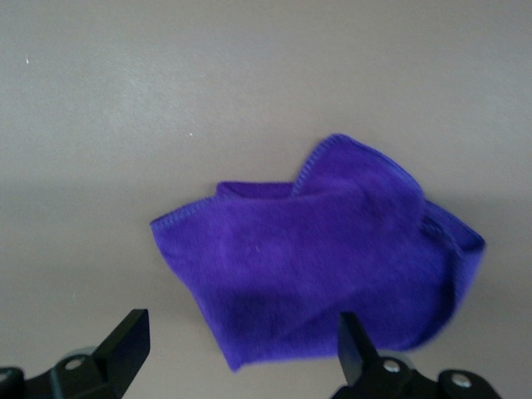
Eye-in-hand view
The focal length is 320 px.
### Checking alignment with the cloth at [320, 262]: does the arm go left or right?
right

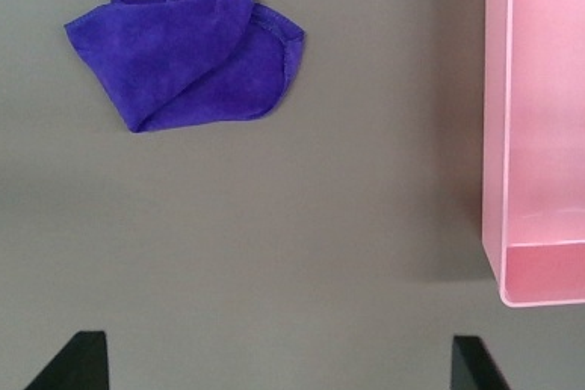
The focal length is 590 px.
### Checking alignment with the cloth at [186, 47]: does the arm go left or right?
left

